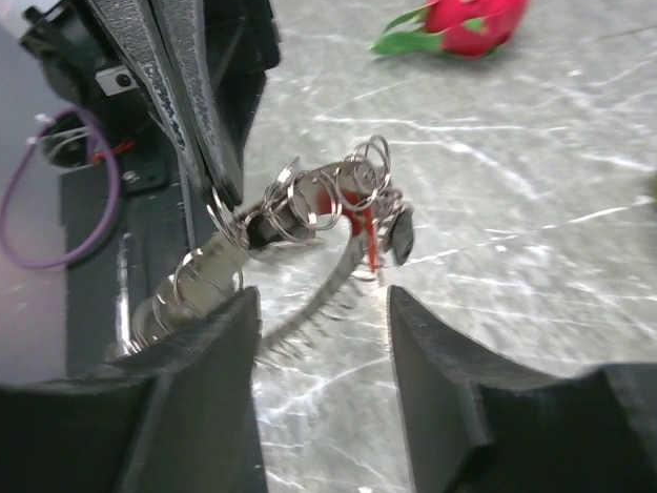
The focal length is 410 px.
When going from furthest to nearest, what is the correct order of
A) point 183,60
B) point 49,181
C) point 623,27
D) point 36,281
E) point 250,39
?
point 623,27 > point 49,181 > point 36,281 > point 250,39 > point 183,60

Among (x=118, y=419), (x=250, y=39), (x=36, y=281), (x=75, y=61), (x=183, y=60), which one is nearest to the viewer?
(x=118, y=419)

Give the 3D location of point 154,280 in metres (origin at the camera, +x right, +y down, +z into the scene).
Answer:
(-0.165, 0.032, 0.394)

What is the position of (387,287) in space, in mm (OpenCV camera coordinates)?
(55, 38, 382)

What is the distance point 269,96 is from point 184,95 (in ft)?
1.268

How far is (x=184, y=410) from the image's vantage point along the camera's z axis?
3.16 inches

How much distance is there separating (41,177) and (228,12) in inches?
15.63

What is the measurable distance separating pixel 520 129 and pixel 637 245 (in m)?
0.165

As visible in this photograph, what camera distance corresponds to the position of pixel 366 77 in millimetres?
492

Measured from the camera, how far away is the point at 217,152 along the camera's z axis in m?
0.125

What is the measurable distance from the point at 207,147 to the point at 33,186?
0.426 meters

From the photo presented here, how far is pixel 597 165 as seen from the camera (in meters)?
0.425

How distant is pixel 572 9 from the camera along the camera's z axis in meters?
0.524

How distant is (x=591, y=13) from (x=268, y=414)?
613 mm

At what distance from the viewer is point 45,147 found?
1.519 feet

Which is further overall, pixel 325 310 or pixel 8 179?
pixel 8 179

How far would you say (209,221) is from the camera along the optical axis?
16.64 inches

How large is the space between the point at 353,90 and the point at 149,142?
238 millimetres

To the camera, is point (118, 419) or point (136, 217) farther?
point (136, 217)

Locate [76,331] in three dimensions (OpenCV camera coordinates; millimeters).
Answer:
(-228, 77, 376)

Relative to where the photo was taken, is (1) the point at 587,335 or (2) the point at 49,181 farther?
(2) the point at 49,181

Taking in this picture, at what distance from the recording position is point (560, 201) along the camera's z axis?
410 mm

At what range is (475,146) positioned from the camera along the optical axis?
1.452 ft
